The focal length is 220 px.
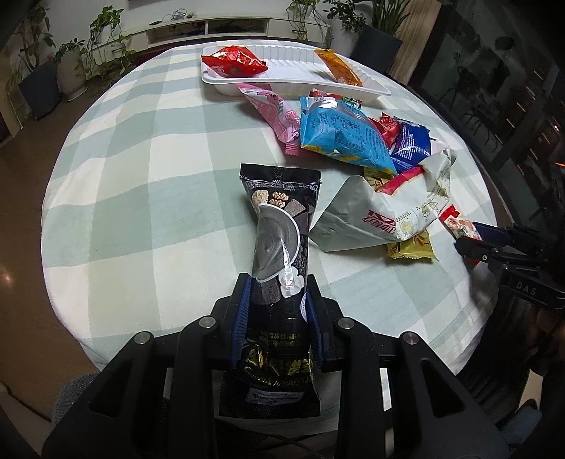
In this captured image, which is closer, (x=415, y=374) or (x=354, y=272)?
(x=415, y=374)

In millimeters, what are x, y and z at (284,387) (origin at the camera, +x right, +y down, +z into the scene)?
(4, 69, 73)

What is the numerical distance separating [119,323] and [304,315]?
0.347 ft

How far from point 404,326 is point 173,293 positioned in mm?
148

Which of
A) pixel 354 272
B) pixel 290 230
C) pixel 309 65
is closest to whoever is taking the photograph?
pixel 290 230

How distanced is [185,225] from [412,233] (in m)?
0.149

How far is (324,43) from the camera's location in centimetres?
145.1

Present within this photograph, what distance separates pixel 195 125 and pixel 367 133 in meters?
0.162

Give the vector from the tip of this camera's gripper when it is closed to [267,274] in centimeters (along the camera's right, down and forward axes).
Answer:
(-0.3, -1.1, -3.0)

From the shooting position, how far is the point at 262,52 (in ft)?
1.008

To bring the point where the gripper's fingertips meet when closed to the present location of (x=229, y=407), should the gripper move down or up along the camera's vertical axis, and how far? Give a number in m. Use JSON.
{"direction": "down", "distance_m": 0.045}

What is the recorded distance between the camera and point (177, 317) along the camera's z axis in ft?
0.340

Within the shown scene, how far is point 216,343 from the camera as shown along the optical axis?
6.5 cm

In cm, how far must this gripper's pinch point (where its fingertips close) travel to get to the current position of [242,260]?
2.4

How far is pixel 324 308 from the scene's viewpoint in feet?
0.278

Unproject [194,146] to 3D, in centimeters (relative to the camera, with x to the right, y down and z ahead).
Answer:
(-7.1, -6.8, 17.1)

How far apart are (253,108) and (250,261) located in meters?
0.172

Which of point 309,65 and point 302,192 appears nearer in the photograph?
point 302,192

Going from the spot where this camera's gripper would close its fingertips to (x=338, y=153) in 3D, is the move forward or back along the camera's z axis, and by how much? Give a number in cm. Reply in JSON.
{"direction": "forward", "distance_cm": 3.2}

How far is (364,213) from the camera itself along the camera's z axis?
107 millimetres

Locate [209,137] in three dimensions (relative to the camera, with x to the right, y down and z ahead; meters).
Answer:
(-0.060, -0.080, 0.180)

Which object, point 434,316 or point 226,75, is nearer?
point 434,316

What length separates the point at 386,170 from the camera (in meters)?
0.167

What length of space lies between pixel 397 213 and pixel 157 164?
18.4 cm

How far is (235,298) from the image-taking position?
0.291ft

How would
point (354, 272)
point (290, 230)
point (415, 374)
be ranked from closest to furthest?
point (415, 374), point (290, 230), point (354, 272)

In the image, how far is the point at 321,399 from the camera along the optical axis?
0.088 m
